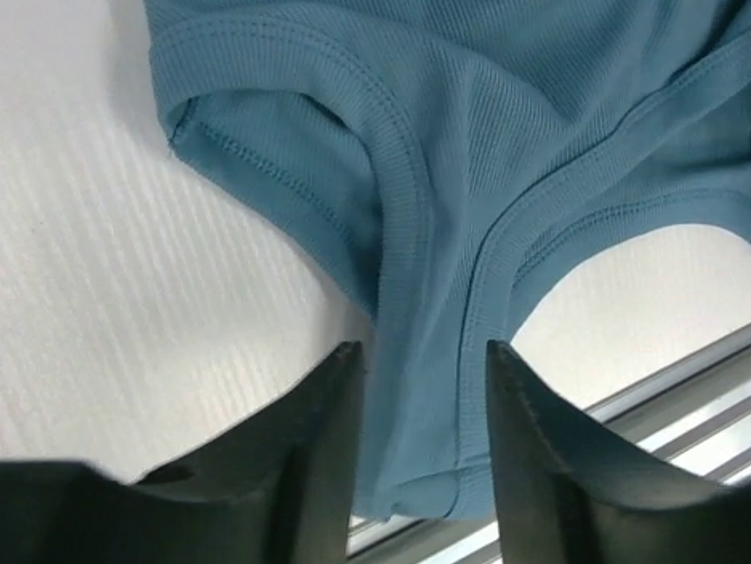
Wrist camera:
How far does the ribbed cloth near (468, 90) sit from the gripper fingertips in cm? A rough figure will do. Answer: 9
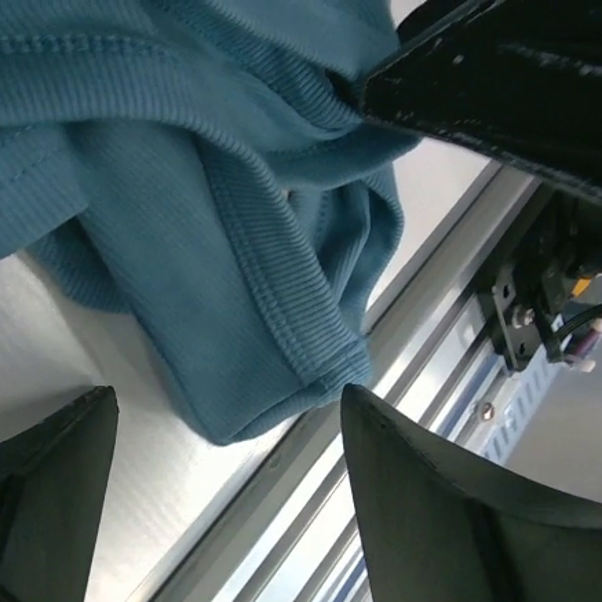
How far does the ribbed cloth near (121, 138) sit from the gripper fingertips in cm? A rough figure will do. Answer: 7
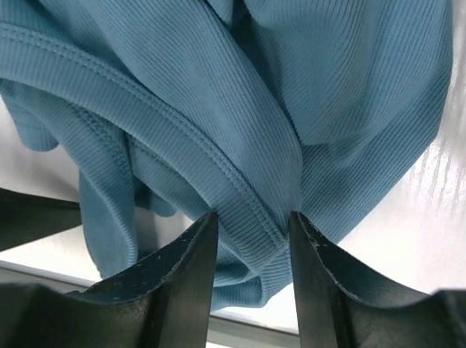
How far does the ribbed cloth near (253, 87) sit from the gripper fingertips in cm? A rough figure will do. Answer: 5
